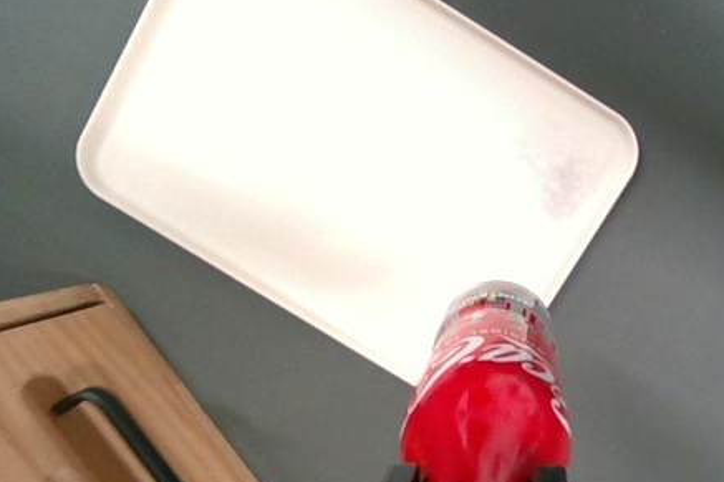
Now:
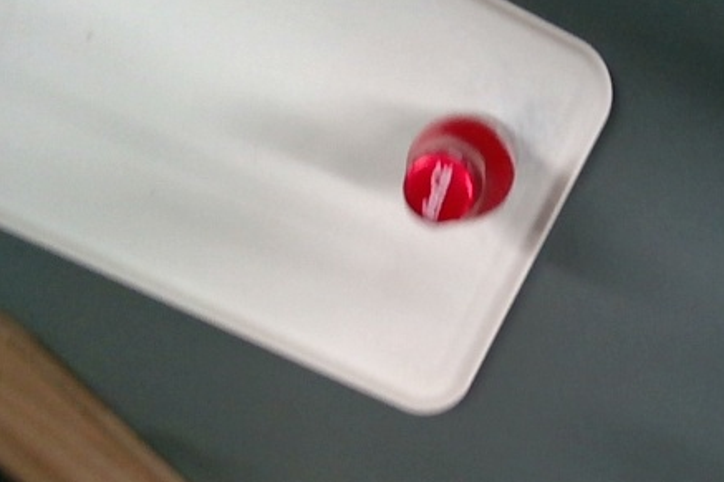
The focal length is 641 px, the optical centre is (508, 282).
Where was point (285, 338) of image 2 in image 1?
[344, 332]
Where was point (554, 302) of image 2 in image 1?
[574, 322]
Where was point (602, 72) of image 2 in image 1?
[631, 137]
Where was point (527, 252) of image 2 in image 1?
[557, 278]
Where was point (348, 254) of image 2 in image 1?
[408, 265]
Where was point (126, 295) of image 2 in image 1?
[215, 282]
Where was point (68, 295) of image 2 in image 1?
[166, 278]
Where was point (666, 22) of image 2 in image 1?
[685, 105]
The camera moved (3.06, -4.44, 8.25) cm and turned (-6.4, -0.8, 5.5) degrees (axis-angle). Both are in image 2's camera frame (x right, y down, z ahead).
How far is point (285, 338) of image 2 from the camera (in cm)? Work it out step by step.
Same point in image 1: (344, 332)
Lens distortion: small
Without the rotation = (344, 332) rotated by (6.4, 0.8, -5.5) degrees = (356, 275)
Disparity in x = 356 - 285 = 71 px
Pixels from centre = 356 - 508 = -152 px
Depth = (focal length * move right - pixels from centre * move ahead) / disparity = (641 * 3.06 - (-152) * 8.25) / 71 = (1961.46 - (-1254)) / 71 = 3215.46 / 71 = 45.3 cm
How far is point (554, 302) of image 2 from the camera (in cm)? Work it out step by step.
Same point in image 1: (574, 322)
Lens distortion: small
Without the rotation = (574, 322) rotated by (6.4, 0.8, -5.5) degrees = (583, 243)
Disparity in y = 243 - 302 = -59 px
Pixels from centre = 243 - 282 = -39 px
Depth = (focal length * move down - pixels from centre * move ahead) / disparity = (641 * (-4.44) - (-39) * 8.25) / (-59) = (-2846.04 - (-321.75)) / (-59) = -2524.29 / (-59) = 42.8 cm
